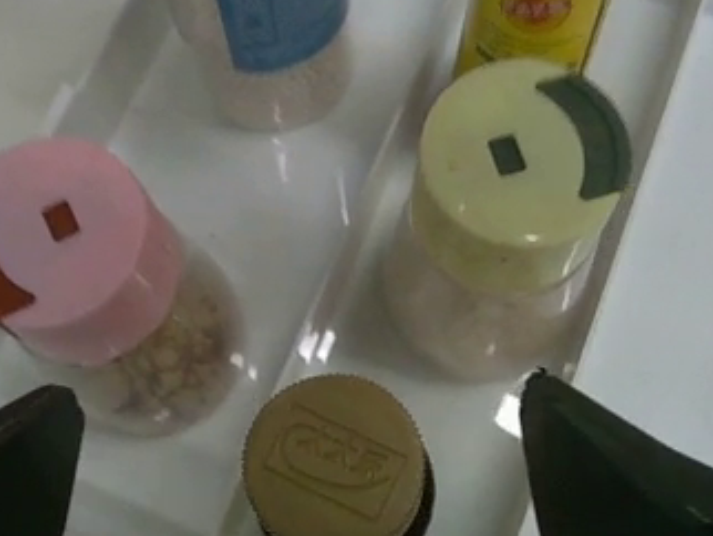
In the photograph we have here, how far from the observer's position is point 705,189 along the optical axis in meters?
0.308

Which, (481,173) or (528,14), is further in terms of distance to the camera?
(528,14)

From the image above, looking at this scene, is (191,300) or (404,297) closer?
(191,300)

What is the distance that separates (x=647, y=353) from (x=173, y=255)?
0.538 ft

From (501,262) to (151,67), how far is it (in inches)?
7.30

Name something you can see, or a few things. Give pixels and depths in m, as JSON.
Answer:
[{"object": "yellow-capped bottle", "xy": [512, 196], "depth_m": 0.194}, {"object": "pink-capped bottle", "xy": [91, 273], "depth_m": 0.189}]

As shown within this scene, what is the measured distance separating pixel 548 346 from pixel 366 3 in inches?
5.89

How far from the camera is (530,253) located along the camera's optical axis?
19.4cm

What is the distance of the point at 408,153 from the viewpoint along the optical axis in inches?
12.41

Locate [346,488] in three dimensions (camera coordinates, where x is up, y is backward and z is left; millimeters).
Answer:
(-34, -135, 2)

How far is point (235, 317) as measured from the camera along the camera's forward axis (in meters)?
0.284

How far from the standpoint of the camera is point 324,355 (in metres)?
0.293

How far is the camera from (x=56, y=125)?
27.9cm

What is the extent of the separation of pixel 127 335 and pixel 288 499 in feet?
0.286

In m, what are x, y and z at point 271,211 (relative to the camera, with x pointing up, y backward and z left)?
(0.020, -0.309, 0.030)

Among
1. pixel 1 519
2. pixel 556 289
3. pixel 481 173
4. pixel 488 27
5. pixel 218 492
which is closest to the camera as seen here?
pixel 1 519

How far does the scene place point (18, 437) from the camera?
0.120m

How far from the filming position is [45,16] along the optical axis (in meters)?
0.340
